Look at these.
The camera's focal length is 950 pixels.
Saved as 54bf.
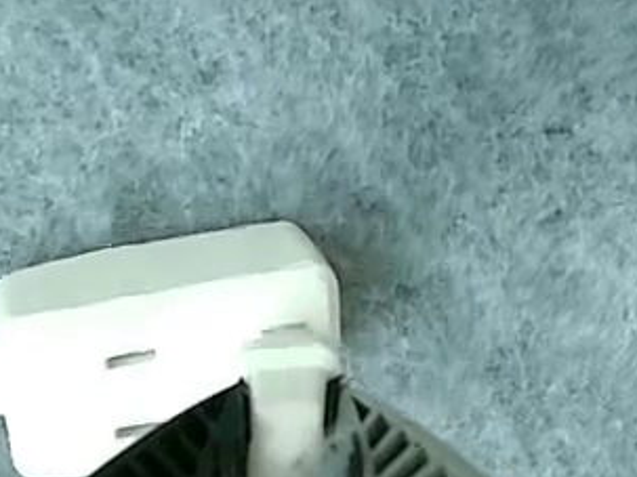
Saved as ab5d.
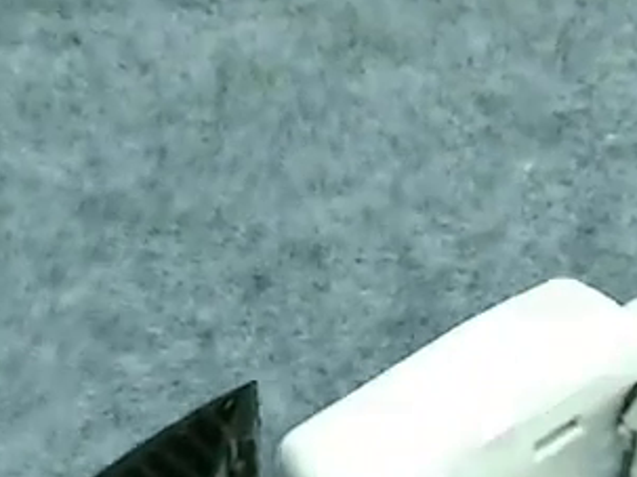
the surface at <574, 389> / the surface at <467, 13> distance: 2 inches
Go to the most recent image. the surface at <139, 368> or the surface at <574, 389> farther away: the surface at <139, 368>
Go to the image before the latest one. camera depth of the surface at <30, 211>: 6 inches
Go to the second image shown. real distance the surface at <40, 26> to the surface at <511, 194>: 3 inches
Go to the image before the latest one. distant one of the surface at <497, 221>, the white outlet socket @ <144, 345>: the surface at <497, 221>
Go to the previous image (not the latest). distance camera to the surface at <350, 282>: 6 inches
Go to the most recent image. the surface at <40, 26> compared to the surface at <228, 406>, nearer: the surface at <228, 406>
